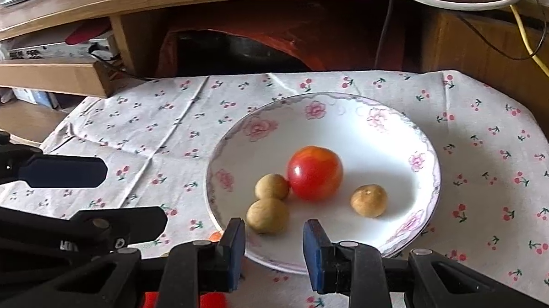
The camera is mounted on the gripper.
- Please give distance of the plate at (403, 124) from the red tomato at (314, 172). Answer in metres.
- 0.098 m.
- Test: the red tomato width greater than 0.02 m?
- Yes.
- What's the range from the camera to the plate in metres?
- 0.281 m.
